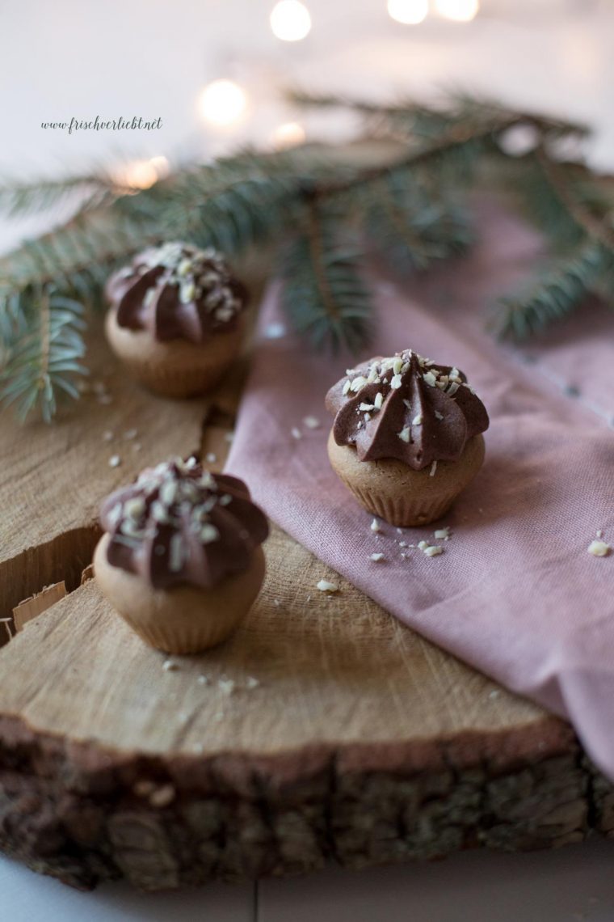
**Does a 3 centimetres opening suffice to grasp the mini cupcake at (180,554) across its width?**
no

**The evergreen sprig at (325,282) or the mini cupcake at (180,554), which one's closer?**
the mini cupcake

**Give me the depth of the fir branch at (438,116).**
55.0 centimetres

